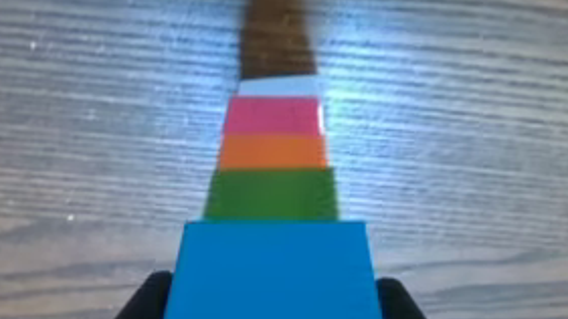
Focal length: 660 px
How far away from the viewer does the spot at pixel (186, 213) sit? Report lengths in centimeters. It's roughly 23.6 centimeters from the lens.
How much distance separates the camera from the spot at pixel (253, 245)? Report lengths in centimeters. Approximately 8.9 centimeters.
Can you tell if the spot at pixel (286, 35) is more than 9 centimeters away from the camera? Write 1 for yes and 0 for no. 1
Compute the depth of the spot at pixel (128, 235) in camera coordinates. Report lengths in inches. Roughly 9.5 inches from the viewpoint.
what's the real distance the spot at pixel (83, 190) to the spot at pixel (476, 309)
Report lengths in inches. I get 5.9 inches.
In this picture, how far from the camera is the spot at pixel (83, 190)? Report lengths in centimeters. It's roughly 23.2 centimeters from the lens.
